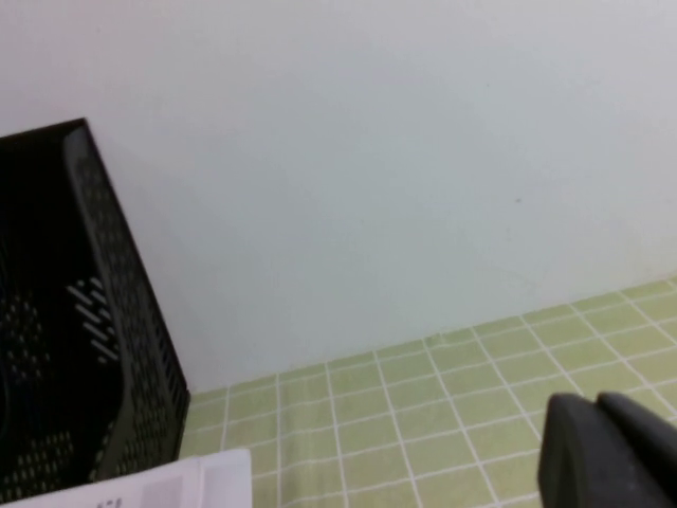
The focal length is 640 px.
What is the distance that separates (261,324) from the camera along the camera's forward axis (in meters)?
0.56

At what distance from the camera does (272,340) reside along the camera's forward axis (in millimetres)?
572

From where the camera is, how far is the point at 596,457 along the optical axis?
89mm

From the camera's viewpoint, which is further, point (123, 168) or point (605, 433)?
point (123, 168)

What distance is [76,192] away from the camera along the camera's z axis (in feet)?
1.42

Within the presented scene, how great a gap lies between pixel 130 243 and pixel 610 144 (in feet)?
1.31

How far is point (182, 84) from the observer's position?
0.47 metres

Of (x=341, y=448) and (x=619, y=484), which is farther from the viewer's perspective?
(x=341, y=448)

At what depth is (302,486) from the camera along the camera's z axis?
446 millimetres

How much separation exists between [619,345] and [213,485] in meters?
0.36

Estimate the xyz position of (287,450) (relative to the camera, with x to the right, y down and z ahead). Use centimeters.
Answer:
(-3.3, 14.3, 48.4)

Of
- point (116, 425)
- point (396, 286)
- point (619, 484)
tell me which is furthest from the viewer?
point (396, 286)

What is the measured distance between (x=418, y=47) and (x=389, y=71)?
0.088 feet

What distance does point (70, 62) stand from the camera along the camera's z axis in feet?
1.50

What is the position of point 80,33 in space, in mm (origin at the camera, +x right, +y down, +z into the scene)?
(-174, -160, 450)

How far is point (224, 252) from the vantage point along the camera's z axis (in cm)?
53.3

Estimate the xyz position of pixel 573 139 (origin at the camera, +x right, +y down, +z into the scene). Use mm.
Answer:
(199, -100, 525)

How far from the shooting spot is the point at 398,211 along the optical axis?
1.754 feet

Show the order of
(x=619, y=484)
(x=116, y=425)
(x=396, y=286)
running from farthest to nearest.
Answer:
(x=396, y=286)
(x=116, y=425)
(x=619, y=484)

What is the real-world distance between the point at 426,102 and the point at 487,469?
0.27 metres

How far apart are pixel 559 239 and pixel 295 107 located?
0.847 ft

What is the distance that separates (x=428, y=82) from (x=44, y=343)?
38.6 cm
